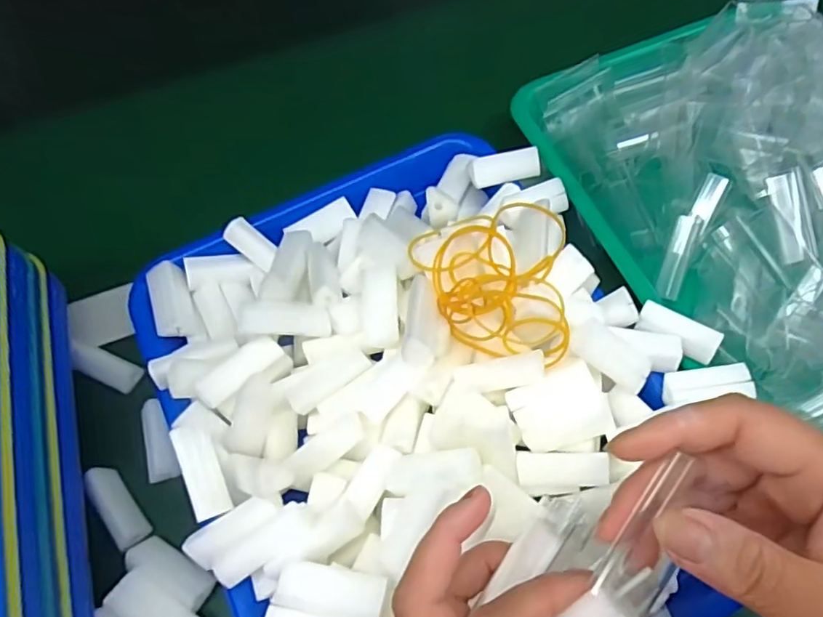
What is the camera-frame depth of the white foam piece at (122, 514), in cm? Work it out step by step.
Edge pixels: (91, 468), (138, 543)
Physical size across the line of sight ≈ 4.8 cm
Apparent size = √((138 − 91)² + (543 − 468)²) = 89 px
Focal length ≈ 570 px
Depth = focal length × physical size / apparent size = 570 × 4.8 / 89 = 30.7 cm
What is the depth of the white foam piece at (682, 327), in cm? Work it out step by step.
Edge pixels: (639, 312), (717, 351)
Physical size across the line of sight ≈ 4.8 cm
Apparent size = √((717 − 639)² + (351 − 312)²) = 87 px
Depth = focal length × physical size / apparent size = 570 × 4.8 / 87 = 31.4 cm
